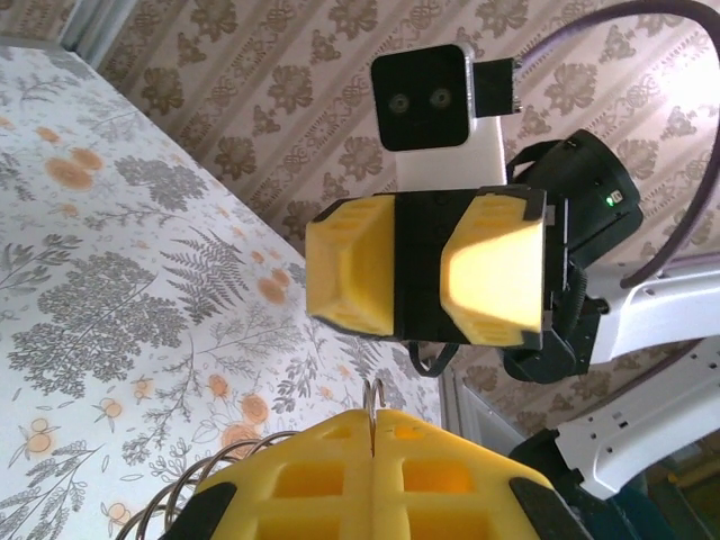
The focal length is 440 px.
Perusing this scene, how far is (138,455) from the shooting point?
28.9 cm

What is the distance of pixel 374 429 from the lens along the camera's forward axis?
80 mm

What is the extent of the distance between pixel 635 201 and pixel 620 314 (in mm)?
84

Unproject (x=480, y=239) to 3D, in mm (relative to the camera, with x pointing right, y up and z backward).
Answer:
(33, 9, -122)

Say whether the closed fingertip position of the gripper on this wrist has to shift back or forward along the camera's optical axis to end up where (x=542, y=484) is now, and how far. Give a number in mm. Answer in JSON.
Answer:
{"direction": "back", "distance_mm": 32}

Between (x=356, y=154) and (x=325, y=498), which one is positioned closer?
(x=325, y=498)

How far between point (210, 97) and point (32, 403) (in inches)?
20.17

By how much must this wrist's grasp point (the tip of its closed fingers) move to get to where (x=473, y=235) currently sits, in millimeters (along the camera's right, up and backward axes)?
(29, 44, -31)

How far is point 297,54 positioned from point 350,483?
0.649 metres

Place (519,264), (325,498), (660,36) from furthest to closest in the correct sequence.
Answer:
1. (660,36)
2. (519,264)
3. (325,498)

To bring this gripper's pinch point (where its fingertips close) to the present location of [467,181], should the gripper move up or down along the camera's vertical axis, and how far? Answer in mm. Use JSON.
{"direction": "up", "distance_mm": 74}

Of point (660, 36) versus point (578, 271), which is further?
point (660, 36)

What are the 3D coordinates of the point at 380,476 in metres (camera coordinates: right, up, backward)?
(0.003, -0.030, -0.065)

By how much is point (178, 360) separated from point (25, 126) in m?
0.281

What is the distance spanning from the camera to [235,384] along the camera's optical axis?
1.293 ft

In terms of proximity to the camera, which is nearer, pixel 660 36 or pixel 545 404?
pixel 660 36

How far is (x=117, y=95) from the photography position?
23.07 inches

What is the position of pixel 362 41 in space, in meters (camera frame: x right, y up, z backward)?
(-0.001, 0.314, -0.597)

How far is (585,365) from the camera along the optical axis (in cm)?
29.9

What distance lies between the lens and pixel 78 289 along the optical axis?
34.1 centimetres

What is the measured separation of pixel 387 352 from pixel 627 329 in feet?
1.275

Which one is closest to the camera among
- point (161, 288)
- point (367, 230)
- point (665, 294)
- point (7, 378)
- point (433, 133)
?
point (367, 230)

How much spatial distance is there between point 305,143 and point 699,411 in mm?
566

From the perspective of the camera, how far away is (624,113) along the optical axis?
601 millimetres

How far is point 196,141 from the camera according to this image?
67.5cm

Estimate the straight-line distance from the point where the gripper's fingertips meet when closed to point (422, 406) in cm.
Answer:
54.9

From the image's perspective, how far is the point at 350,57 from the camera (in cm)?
60.7
